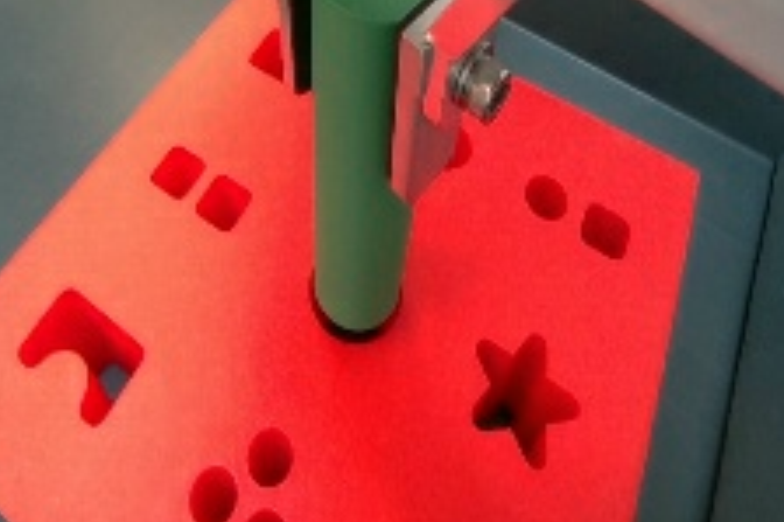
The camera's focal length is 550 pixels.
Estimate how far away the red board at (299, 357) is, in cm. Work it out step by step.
Actual span ≈ 23.3 cm
Edge pixels: (24, 247), (638, 493)
Span in pixels = √((638 - 24)² + (493 - 247)²) = 661 px
Distance = focal length × actual span / span in pixels = 550 × 23.3 / 661 = 19.4 cm
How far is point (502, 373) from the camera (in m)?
0.204
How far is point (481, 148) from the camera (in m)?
0.242
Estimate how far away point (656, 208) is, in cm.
22.7
